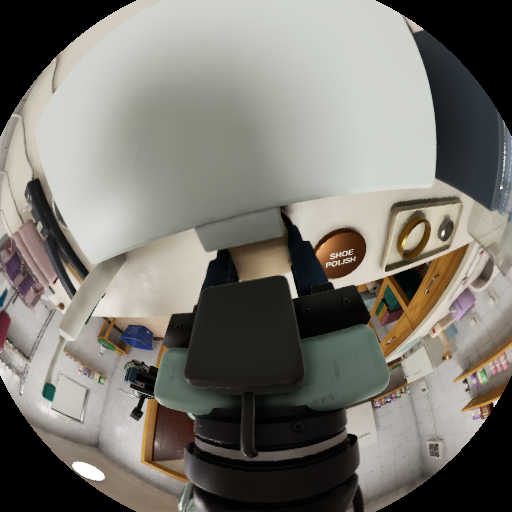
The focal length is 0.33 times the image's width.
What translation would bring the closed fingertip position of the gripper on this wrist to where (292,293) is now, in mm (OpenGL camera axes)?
(48, -64, -76)

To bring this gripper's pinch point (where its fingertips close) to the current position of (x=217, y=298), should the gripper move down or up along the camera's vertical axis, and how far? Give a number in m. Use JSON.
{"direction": "down", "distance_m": 0.025}

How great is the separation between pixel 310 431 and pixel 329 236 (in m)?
0.172

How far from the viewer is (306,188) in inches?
2.45

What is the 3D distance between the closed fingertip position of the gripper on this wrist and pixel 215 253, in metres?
0.060

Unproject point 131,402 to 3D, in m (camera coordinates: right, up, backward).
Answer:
(-1.767, -2.080, -1.289)

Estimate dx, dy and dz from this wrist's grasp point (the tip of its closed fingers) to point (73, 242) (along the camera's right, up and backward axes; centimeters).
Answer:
(-31.6, 1.2, -1.1)

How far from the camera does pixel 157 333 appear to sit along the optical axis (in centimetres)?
212.5

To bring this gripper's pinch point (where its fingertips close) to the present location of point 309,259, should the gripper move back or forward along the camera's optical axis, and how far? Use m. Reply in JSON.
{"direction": "back", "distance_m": 0.054}

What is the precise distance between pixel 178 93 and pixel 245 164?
0.132ft

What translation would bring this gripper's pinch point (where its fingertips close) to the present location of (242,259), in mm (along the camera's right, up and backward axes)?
(-15, -14, 19)

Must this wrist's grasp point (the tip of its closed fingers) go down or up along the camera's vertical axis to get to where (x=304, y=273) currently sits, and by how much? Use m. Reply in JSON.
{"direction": "down", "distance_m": 0.021}

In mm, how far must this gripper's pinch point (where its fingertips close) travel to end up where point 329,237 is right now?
76

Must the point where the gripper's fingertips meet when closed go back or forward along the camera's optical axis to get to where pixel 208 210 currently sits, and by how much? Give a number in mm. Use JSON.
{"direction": "back", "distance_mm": 90}

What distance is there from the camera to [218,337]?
4.2cm

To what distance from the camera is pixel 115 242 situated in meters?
0.075

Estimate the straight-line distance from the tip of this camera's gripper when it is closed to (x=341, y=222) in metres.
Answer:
0.093

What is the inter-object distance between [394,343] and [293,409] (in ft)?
3.806

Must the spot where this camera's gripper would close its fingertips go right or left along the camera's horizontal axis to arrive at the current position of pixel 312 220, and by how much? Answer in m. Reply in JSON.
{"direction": "right", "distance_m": 0.054}

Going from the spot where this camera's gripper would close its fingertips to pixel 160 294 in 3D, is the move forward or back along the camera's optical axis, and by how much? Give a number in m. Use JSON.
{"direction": "forward", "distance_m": 0.078}
